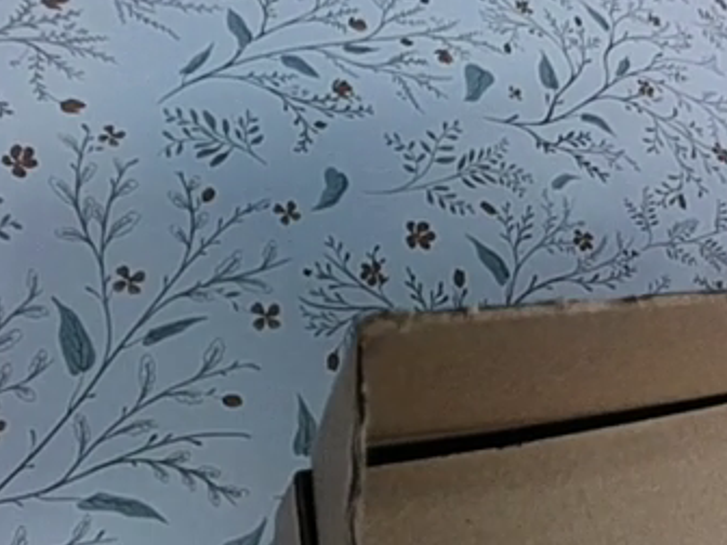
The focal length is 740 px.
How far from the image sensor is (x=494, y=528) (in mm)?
118

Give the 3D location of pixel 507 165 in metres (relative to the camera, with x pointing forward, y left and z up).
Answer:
(0.413, -0.082, 0.061)

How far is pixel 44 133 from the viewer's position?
323mm

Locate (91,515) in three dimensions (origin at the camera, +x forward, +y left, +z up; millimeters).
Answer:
(264, 106, -95)

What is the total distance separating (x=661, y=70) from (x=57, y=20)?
0.418 meters

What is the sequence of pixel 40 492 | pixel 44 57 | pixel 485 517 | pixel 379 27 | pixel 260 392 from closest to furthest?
pixel 485 517
pixel 40 492
pixel 260 392
pixel 44 57
pixel 379 27

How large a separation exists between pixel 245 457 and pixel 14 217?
147mm

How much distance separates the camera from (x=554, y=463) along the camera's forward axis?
4.92 inches

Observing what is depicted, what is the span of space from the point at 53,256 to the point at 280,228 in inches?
4.18

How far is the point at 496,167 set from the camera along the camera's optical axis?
410mm

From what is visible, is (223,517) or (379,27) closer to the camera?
(223,517)

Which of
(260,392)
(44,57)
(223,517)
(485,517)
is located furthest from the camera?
(44,57)

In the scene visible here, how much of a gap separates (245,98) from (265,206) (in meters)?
0.064

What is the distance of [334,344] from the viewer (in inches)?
12.98

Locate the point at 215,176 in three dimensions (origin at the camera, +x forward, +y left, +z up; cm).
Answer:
(34.6, 7.1, 4.6)

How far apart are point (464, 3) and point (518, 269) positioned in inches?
7.60

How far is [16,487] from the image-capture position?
0.258 meters

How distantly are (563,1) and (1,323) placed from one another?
433 mm

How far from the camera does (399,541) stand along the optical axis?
4.44 inches

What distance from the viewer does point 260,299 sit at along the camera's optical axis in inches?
12.89

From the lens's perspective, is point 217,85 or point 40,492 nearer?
point 40,492

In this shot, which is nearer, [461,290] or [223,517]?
[223,517]

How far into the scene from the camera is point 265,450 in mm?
299
